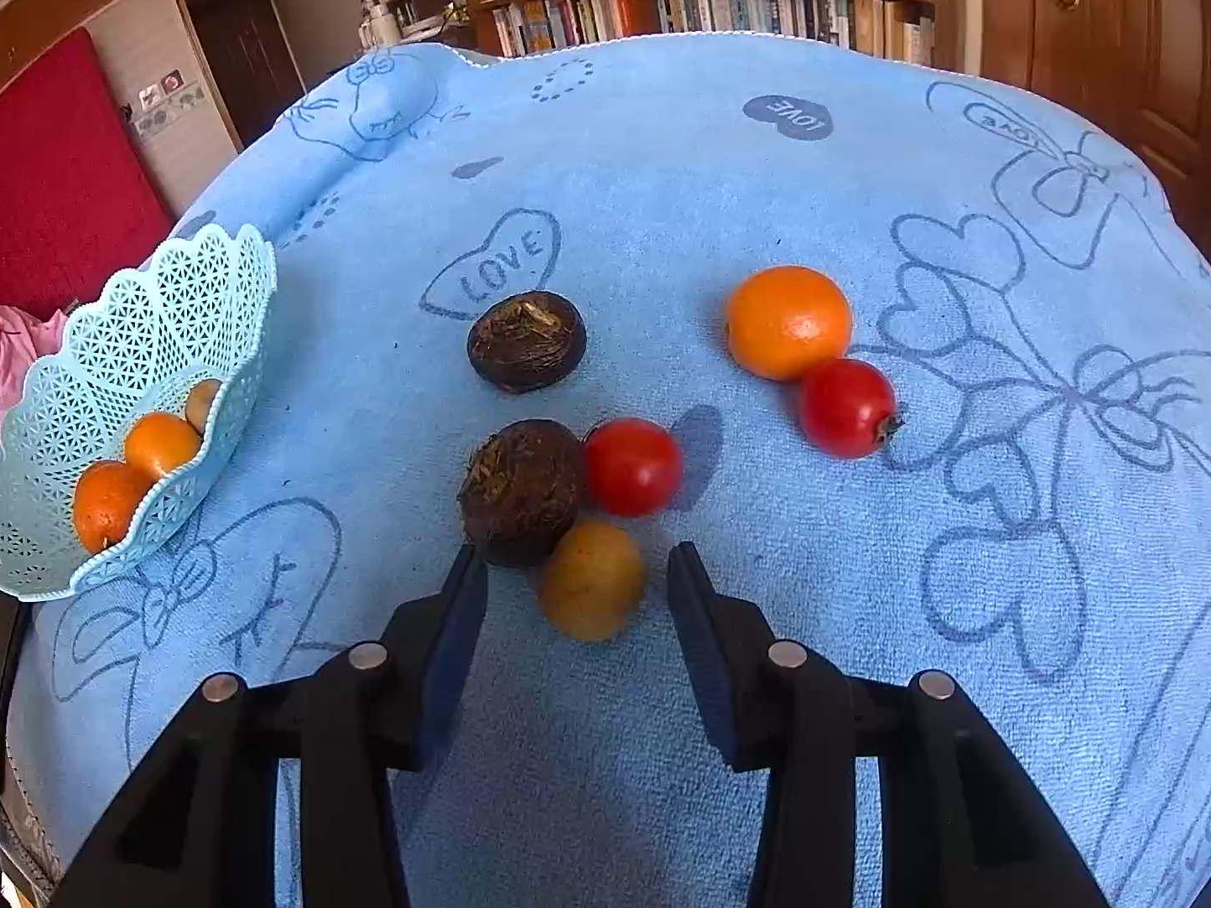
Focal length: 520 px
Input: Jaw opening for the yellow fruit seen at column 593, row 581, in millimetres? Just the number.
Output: 24
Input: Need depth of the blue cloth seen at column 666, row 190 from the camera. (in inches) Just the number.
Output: 9.4
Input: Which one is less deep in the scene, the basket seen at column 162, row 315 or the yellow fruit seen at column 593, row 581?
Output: yellow fruit
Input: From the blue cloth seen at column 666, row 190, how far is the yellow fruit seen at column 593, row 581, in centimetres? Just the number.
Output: 20.3
